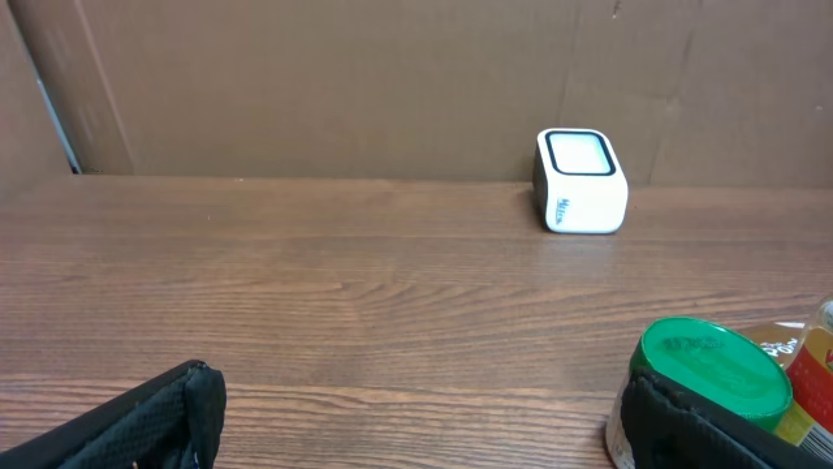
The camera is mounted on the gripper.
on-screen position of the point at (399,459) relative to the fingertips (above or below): Below
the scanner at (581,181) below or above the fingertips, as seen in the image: Above
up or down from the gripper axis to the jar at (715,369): Down
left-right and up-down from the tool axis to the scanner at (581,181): Right by 18 centimeters; down by 8 centimeters
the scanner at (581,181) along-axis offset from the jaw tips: 38 centimeters
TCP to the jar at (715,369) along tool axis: 9 centimeters
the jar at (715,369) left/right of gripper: Right
